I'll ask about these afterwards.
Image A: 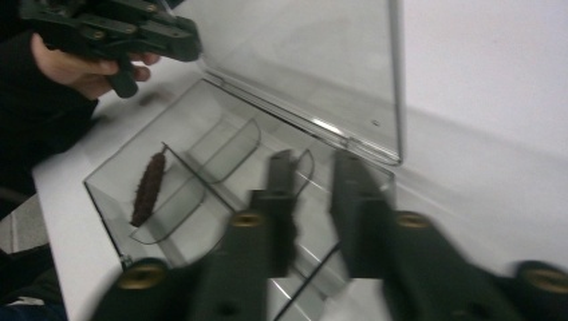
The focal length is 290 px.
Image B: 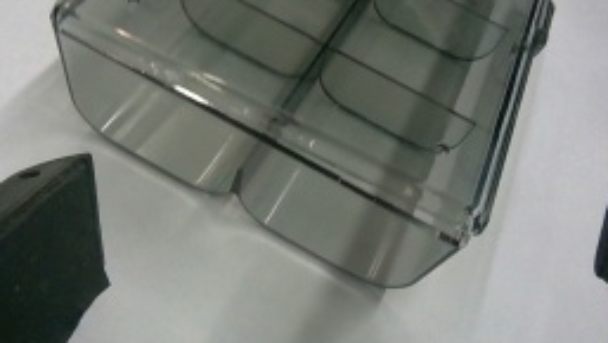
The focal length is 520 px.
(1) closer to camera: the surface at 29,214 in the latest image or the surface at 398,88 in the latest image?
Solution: the surface at 29,214 in the latest image
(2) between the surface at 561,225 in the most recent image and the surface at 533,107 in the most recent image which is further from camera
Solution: the surface at 533,107 in the most recent image
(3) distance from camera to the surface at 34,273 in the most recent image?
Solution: 7.2cm
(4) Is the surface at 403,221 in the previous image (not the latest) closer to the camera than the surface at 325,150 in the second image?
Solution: yes
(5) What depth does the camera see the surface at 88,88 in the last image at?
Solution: 14.9cm
